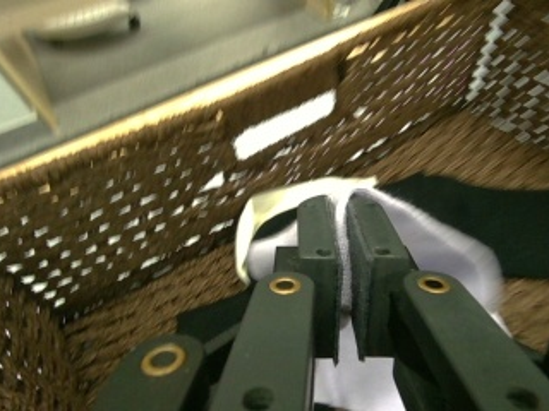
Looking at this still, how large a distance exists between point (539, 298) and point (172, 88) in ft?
4.621

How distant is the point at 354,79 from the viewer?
9.72 inches

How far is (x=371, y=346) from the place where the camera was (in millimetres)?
82

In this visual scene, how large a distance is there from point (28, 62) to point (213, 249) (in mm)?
1583

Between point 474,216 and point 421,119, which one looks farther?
point 421,119

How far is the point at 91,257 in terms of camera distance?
0.232 metres

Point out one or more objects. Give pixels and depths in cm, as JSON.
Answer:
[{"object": "dark strip", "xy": [532, 226], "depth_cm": 24.8}]

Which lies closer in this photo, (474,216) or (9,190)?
(9,190)

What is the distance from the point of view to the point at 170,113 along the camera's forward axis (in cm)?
20.4

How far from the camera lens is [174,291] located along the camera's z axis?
25.8 centimetres

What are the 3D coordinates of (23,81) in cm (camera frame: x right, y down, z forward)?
(-81.0, -40.2, 124.7)

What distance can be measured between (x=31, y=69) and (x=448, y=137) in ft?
5.366

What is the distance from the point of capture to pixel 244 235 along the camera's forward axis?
0.253 metres

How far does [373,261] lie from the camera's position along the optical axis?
0.247ft

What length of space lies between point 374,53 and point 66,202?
0.205 meters

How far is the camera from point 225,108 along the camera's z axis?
21.2 cm

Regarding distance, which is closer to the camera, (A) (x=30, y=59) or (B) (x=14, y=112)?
(B) (x=14, y=112)

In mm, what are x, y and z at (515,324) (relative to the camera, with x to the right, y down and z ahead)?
(150, 74, 221)
